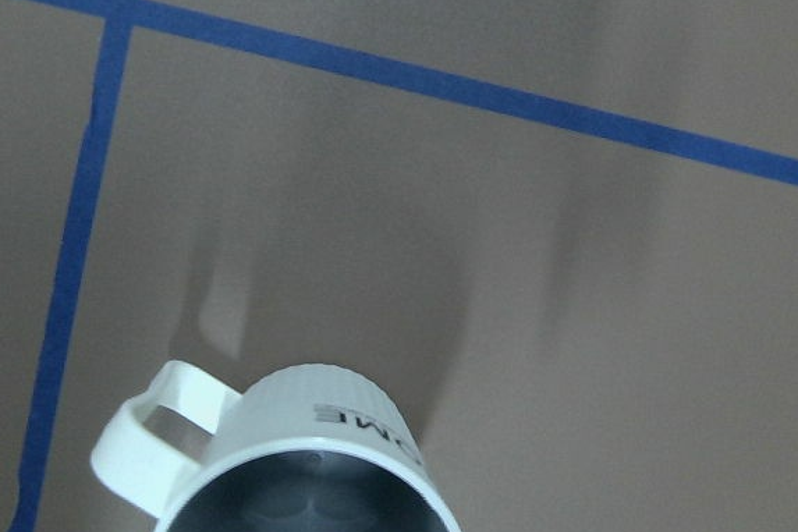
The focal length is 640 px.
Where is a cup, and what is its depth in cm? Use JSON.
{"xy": [308, 513], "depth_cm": 25.0}
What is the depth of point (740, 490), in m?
0.270
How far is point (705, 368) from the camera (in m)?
0.263
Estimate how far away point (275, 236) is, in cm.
24.9
